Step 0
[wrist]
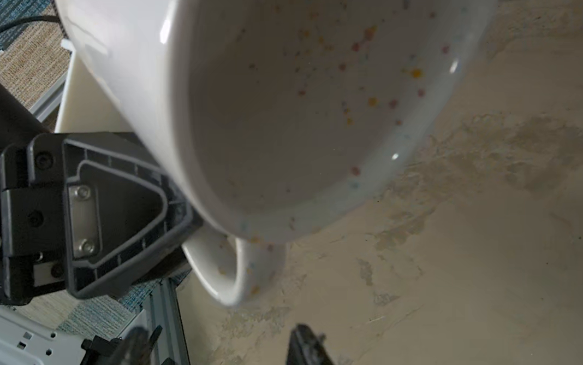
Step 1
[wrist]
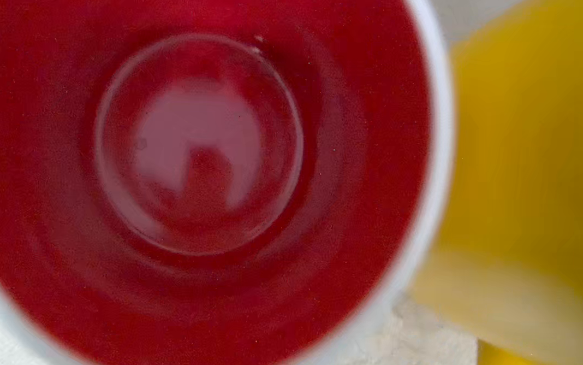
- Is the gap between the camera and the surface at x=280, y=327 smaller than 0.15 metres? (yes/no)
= Yes.
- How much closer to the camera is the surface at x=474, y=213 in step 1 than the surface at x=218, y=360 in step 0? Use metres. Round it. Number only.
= 0.43
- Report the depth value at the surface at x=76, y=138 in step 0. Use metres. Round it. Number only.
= 0.14
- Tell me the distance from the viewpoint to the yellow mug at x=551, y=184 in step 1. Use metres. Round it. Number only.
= 0.06
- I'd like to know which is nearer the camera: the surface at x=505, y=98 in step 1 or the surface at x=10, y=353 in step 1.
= surface at x=505, y=98 in step 1
